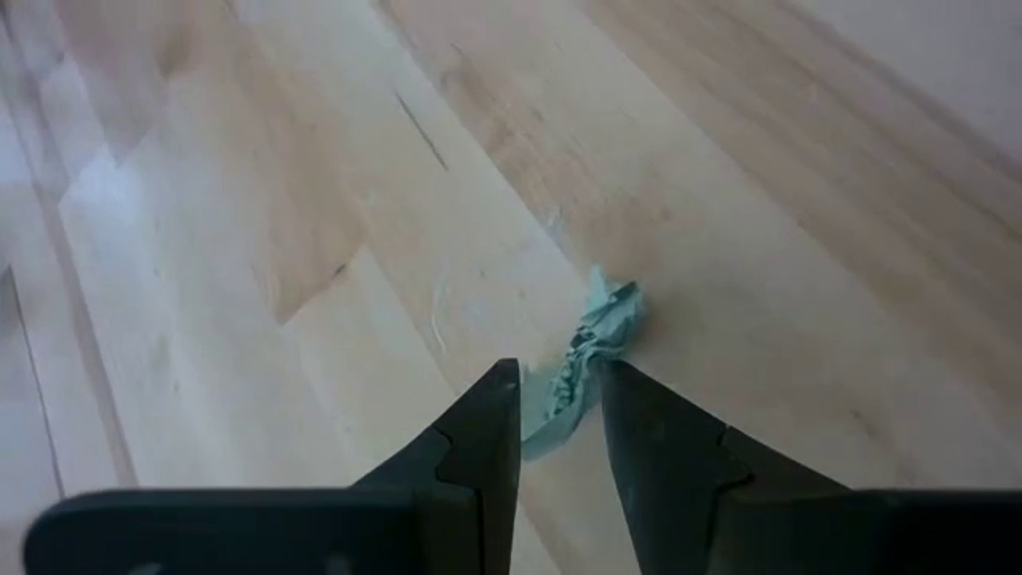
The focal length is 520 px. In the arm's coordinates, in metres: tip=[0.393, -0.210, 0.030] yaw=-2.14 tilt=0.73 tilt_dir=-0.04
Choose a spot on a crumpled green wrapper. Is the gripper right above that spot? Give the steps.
Crumpled green wrapper: pixel (583, 355)
Where the gripper would land: (575, 385)
Gap right in the image: about 0.003 m
Gap up in the image: about 0.007 m
Image right, in the arm's axes = (cos(yaw), sin(yaw)) = (cos(-2.14), sin(-2.14)) = (-0.539, -0.842)
Image up, in the arm's axes = (-sin(yaw), cos(yaw)) = (0.842, -0.539)
Move = gap right * image right + gap up * image up = 0.003 * (-0.539, -0.842) + 0.007 * (0.842, -0.539) = (0.004, -0.006) m
Target = tip + move = (0.393, -0.210) + (0.004, -0.006) = (0.397, -0.216) m
Length of the move = sqrt(0.004^2 + (-0.006)^2) = 0.007 m
Lined up (within 0.02 m)? 0.007 < 0.02, so yes
